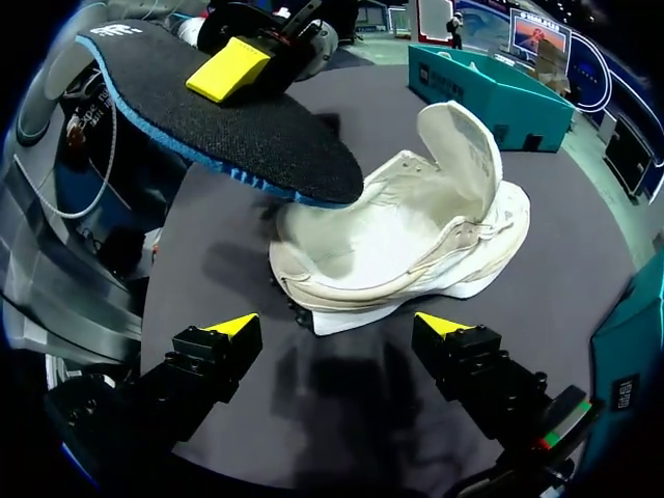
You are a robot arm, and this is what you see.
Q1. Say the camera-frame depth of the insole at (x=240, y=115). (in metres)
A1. Close to 0.077 metres.

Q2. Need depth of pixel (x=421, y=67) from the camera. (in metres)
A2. Estimated at 0.397 metres.

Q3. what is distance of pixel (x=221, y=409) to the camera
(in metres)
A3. Pixel (x=221, y=409) sits about 0.158 metres away.

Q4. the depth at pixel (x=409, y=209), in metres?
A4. The camera is 0.206 metres from pixel (x=409, y=209).

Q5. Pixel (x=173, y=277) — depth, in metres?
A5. About 0.259 metres from the camera.

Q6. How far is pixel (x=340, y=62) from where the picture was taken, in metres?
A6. It's about 3.384 metres away.

